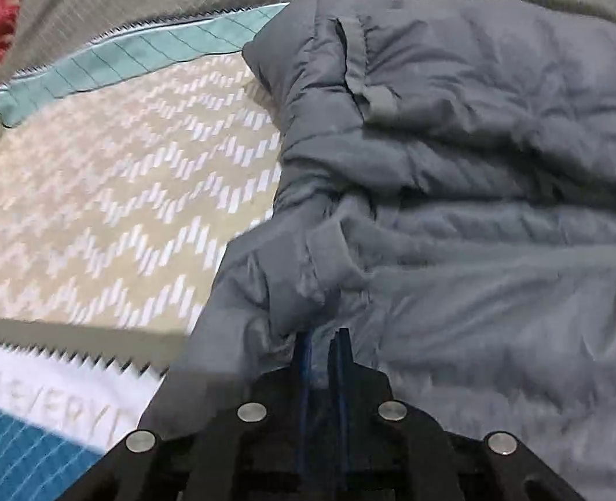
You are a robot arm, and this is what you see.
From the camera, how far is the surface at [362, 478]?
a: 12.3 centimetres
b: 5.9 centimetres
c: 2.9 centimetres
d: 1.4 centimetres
b
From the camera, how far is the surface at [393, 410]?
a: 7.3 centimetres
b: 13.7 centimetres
a
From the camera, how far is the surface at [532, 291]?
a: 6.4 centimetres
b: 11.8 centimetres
b
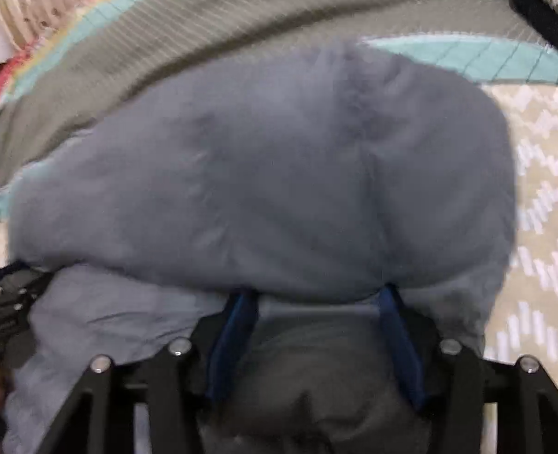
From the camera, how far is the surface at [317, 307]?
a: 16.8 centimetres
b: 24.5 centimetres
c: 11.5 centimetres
c
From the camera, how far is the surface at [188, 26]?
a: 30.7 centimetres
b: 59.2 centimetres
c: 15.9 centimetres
a
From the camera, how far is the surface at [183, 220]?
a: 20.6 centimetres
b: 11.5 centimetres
b
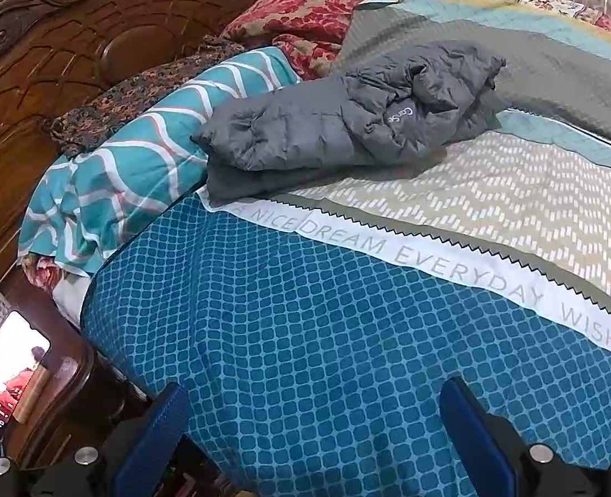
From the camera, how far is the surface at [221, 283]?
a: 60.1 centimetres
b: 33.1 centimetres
b
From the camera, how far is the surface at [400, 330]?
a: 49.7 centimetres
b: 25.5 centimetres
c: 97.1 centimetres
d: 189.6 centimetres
b
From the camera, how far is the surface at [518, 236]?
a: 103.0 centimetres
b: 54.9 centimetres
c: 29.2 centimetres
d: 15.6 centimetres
c
